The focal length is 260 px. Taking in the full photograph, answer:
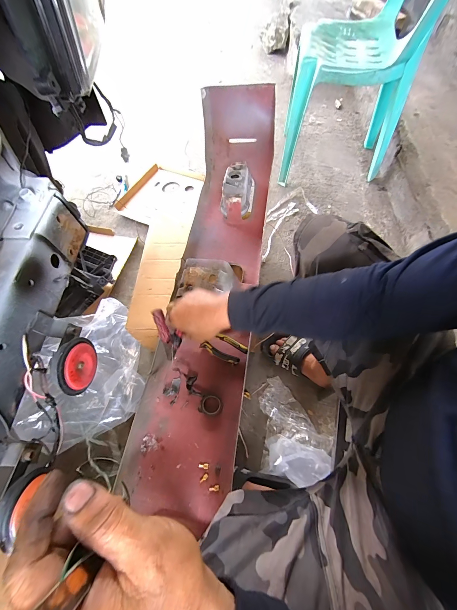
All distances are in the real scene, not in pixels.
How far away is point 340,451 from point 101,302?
0.774 meters

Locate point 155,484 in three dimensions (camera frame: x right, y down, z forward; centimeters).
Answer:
(-14.5, 36.0, 51.2)

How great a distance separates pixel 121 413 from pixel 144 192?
93.3cm

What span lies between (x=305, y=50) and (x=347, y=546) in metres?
1.269

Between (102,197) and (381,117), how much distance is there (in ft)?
4.025

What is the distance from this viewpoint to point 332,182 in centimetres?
116.5

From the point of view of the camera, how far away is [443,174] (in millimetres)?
892

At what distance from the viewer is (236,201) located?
739 millimetres

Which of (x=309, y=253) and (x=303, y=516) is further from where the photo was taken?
(x=309, y=253)

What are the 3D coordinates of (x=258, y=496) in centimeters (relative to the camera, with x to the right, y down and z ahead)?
(4.3, 26.5, 34.9)

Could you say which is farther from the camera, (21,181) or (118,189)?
(118,189)

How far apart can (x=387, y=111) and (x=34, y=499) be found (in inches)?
55.85

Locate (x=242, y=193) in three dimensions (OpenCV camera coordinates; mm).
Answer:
(40, -318, 737)

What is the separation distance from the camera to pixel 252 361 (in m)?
0.799

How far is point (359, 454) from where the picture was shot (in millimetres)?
385

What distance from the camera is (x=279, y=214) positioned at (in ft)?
3.559

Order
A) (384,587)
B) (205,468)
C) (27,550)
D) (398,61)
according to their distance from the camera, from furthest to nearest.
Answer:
(398,61) > (205,468) > (384,587) > (27,550)

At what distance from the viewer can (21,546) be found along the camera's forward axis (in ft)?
0.452

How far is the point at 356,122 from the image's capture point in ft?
4.447

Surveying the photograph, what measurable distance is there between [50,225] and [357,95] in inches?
67.99

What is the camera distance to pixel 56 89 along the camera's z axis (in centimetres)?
38.6

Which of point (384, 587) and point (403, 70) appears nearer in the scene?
point (384, 587)

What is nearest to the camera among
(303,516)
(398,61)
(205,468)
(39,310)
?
(303,516)
